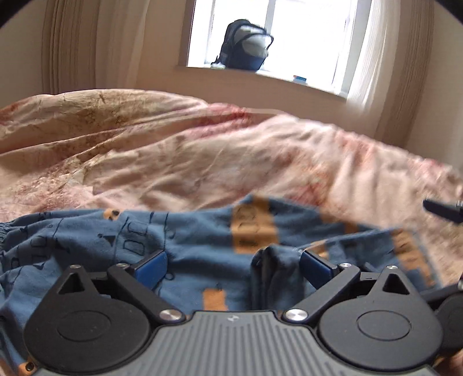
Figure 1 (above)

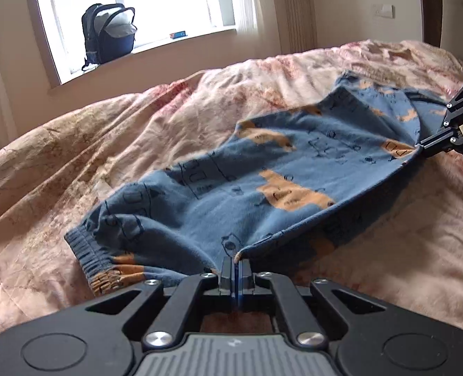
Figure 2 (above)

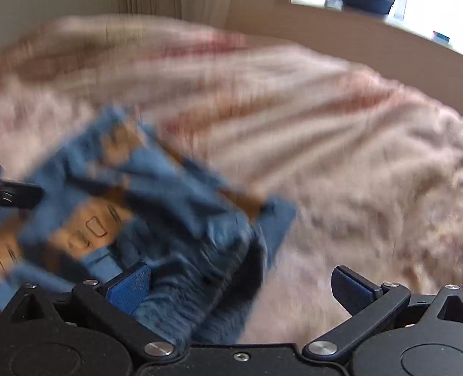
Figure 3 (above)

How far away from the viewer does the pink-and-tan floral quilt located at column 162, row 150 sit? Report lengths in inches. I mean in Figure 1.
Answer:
10.2 inches.
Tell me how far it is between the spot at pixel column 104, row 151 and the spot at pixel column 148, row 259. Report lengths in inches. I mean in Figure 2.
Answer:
9.3 inches.
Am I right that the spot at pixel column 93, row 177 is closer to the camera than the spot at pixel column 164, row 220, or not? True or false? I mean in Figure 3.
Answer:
False.
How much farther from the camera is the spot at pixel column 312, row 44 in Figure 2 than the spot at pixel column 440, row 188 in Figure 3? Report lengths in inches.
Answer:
59.9 inches.
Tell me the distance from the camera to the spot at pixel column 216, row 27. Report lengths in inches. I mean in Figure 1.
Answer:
64.9 inches.
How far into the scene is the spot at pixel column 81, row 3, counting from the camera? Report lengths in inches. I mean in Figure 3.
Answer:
61.5 inches.
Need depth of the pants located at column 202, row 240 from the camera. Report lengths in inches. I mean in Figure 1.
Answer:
6.9 inches.
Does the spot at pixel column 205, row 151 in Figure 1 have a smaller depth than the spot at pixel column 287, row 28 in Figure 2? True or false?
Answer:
True.
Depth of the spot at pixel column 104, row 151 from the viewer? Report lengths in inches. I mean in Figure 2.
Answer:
13.6 inches.
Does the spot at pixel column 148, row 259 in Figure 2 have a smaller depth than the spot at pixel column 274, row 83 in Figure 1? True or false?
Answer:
True.
